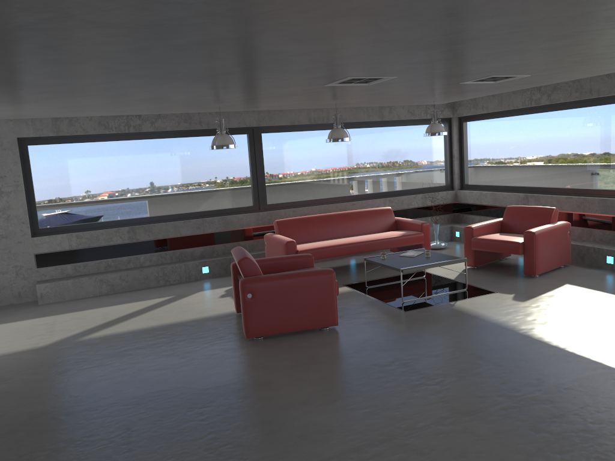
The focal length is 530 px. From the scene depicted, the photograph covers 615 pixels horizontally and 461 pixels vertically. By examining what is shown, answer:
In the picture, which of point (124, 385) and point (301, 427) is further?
point (124, 385)

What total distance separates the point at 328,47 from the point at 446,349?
9.89 ft

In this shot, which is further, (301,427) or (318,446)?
(301,427)

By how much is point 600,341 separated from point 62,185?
7513 millimetres

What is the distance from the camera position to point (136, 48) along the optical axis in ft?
10.8

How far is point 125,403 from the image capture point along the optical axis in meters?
4.38

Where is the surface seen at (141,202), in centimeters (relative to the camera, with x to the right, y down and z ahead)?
(-273, -46, 875)

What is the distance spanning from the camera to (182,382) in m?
4.73

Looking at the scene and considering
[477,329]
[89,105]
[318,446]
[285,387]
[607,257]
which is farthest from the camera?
[607,257]

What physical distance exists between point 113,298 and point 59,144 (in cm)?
251

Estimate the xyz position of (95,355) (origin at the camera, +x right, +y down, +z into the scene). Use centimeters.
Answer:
(-222, 131, 558)

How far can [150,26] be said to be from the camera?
2.78 meters

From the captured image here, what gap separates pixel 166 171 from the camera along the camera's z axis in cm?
885

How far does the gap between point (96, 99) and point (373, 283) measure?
14.4 feet

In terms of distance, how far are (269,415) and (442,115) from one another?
8235mm

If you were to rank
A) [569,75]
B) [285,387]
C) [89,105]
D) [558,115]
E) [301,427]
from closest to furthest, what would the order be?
[301,427], [285,387], [89,105], [569,75], [558,115]

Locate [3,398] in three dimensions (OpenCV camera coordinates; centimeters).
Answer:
(-265, 147, 464)

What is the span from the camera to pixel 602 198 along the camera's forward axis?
7967 mm

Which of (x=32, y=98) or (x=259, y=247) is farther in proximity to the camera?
(x=259, y=247)

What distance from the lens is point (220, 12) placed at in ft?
8.57

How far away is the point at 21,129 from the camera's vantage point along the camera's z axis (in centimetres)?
783

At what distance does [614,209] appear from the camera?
7.80 meters

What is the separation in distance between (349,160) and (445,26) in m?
6.90
